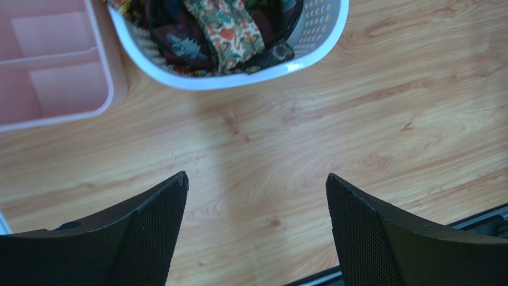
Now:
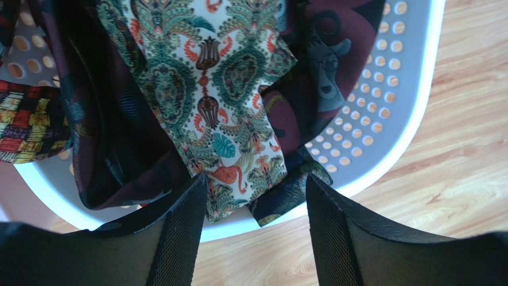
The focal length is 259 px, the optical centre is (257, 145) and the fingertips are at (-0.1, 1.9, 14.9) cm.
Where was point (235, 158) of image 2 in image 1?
[231, 25]
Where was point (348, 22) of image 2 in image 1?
out of view
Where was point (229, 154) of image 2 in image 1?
[228, 21]
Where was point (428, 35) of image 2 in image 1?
out of view
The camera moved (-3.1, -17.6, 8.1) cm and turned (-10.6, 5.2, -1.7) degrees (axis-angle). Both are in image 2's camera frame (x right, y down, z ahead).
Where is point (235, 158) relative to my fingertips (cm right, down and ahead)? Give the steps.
Match in image 1: (231, 25)
Lens distortion: small
Without the rotation = (231, 25) rotated by (10.6, -5.2, 1.7) degrees = (207, -43)
Disparity in y = -43 - 158 = -201 px
Pixels from centre = -43 - 145 = -188 px
Depth = (focal length × move down - pixels from centre × move ahead) / disparity = (259 × (-17.6) - (-188) × 8.1) / (-201) = (-4558.4 - (-1522.8)) / (-201) = -3035.6 / (-201) = 15.1 cm
Right of the camera = (x - centre x) × depth / focal length = (235 - 257) × 15.1 / 259 = -1.3 cm
Down from the camera = (y - centre y) × depth / focal length = (158 - 145) × 15.1 / 259 = 0.8 cm
Offset = (right, down, depth) - fingertips = (-1.3, 0.8, 15.1) - (-0.1, 1.9, 14.9) = (-1.2, -1.1, 0.2) cm
Is that point where the fingertips would close? maybe
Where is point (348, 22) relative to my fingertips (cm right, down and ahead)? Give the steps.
Match in image 1: out of view, so can't triangulate
Depth ≈ 13.4 cm
Right of the camera = (x - centre x) × depth / focal length = (348 - 257) × 13.4 / 259 = 4.7 cm
Down from the camera = (y - centre y) × depth / focal length = (22 - 145) × 13.4 / 259 = -6.4 cm
Offset = (right, down, depth) - fingertips = (4.7, -6.4, 13.4) - (-0.1, 1.9, 14.9) = (4.8, -8.3, -1.5) cm
Is that point where the fingertips would close? no
